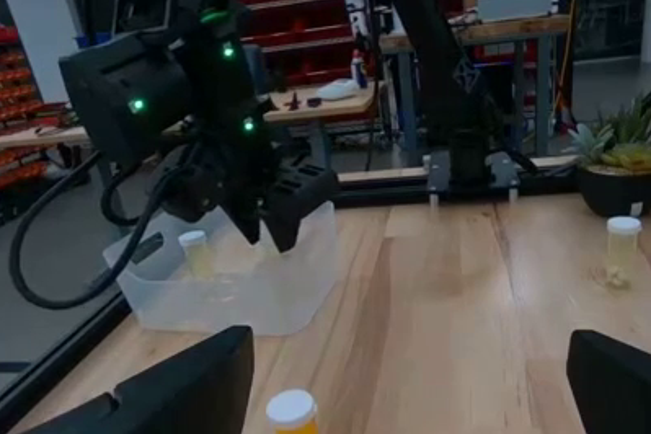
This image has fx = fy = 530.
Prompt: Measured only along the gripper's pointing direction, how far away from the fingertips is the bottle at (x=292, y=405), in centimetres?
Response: approximately 14.8 centimetres

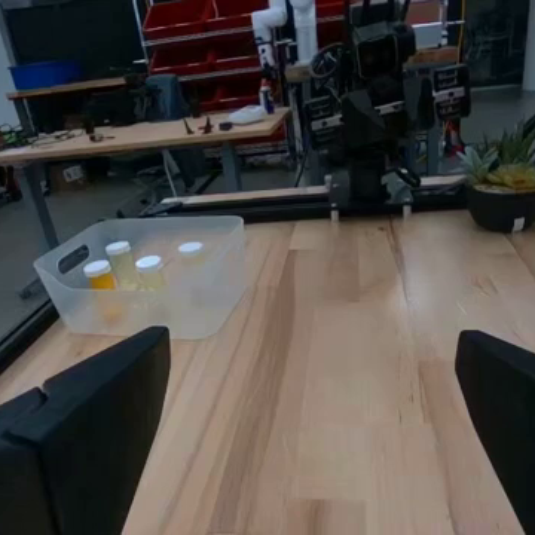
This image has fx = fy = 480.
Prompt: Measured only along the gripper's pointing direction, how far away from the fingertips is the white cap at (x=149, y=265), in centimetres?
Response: approximately 35.9 centimetres

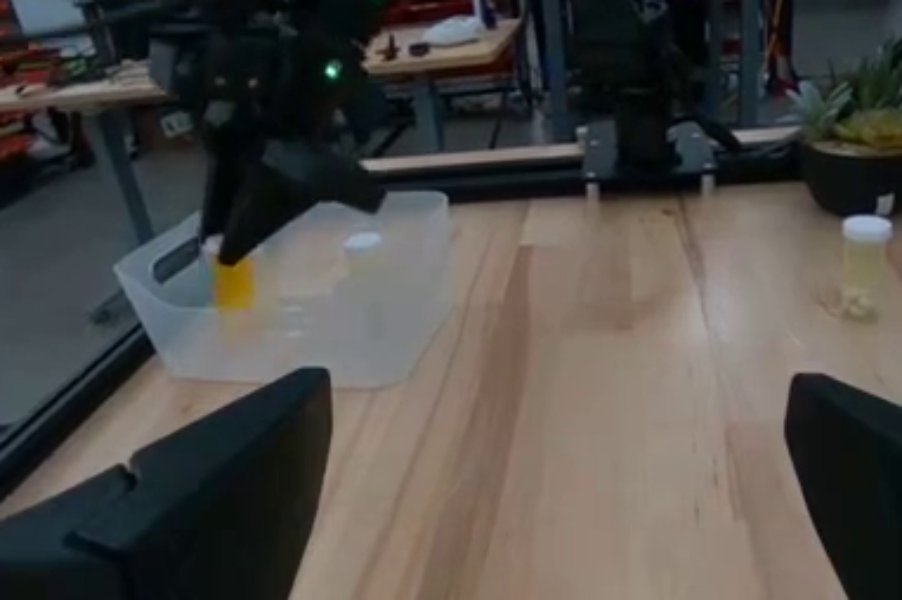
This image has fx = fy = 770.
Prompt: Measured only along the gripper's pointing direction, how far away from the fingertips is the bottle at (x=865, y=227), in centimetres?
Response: approximately 34.5 centimetres

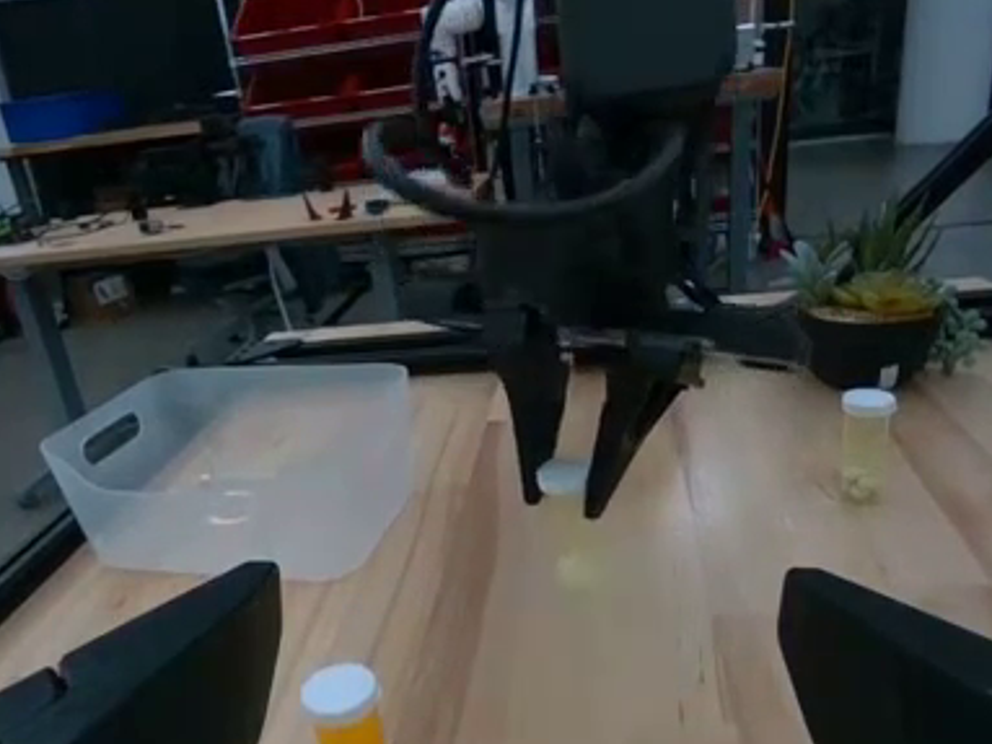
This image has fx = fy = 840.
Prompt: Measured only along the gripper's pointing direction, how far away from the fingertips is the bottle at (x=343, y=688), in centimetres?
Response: approximately 14.7 centimetres

